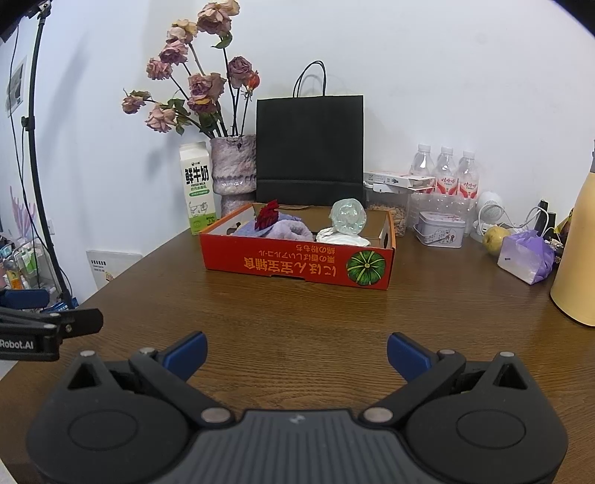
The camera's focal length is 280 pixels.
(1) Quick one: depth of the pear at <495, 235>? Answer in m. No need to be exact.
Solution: 0.49 metres
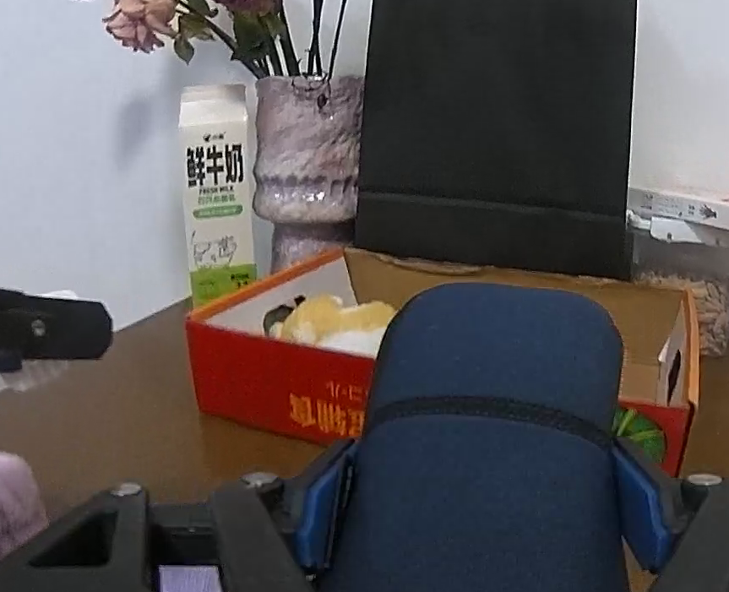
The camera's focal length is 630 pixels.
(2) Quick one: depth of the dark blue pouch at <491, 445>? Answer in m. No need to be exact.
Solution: 0.12 metres
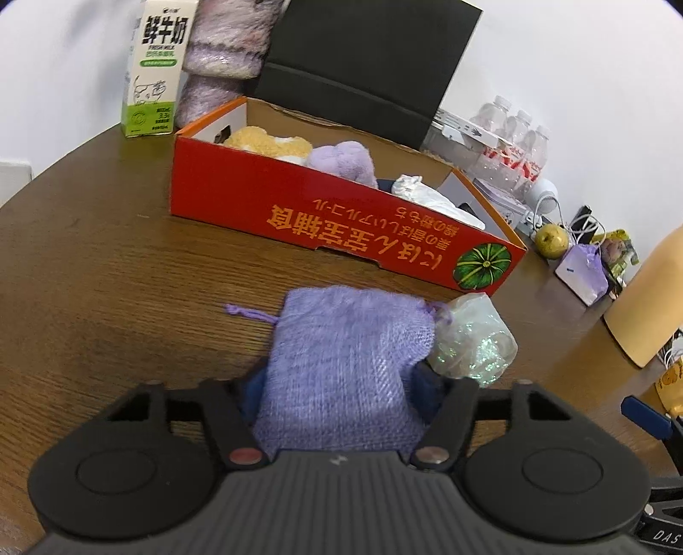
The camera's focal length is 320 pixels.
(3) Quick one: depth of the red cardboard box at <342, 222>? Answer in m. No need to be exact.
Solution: 0.25 metres
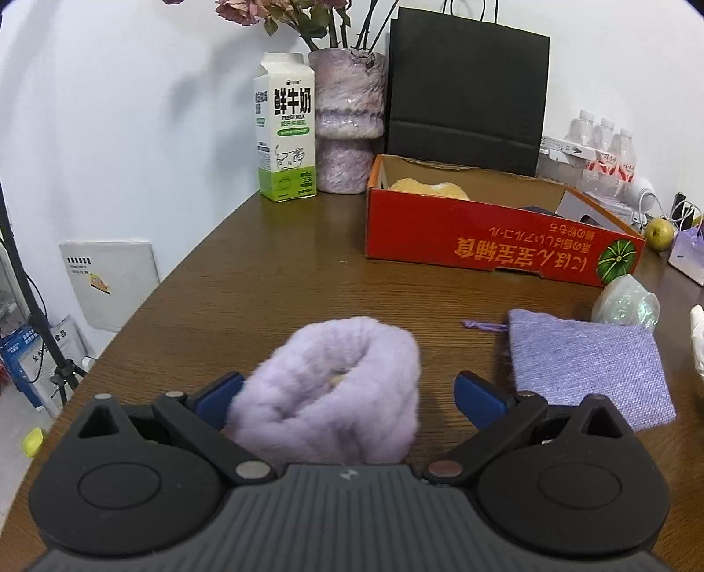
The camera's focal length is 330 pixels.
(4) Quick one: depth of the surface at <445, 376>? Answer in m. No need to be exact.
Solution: 0.19 metres
